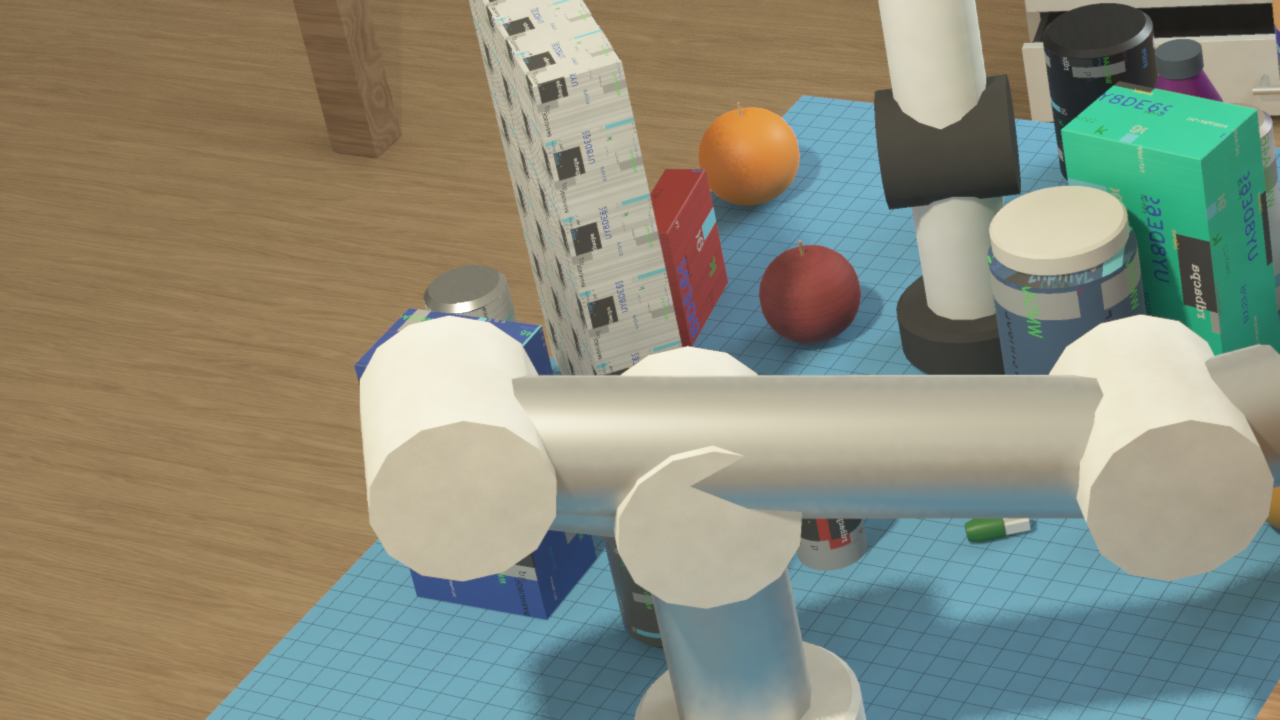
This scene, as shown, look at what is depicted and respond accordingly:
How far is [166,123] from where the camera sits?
4539 millimetres

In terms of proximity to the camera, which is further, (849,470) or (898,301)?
(898,301)

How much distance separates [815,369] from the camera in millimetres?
2220

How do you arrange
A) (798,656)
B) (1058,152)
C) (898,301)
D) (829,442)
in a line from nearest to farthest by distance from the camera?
(829,442), (798,656), (898,301), (1058,152)

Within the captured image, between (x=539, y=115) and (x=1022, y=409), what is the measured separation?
0.387 m

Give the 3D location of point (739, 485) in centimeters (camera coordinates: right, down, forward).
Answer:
(5.0, 6.4, 174.3)

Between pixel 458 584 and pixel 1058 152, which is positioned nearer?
pixel 458 584

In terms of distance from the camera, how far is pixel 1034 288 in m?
2.014

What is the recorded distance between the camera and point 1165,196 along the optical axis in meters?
2.039

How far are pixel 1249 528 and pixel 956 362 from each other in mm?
446

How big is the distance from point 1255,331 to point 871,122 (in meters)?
0.462

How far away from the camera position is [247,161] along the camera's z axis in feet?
14.450

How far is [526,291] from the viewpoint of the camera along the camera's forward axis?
13.115 ft

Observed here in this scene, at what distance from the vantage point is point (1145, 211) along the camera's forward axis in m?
2.057

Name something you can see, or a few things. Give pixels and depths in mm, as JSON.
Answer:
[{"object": "box", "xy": [689, 247], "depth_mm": 2260}]

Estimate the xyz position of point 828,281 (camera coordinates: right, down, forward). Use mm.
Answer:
(121, -50, 2211)

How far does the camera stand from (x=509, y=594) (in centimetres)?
204.6

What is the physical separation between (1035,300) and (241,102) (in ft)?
8.730
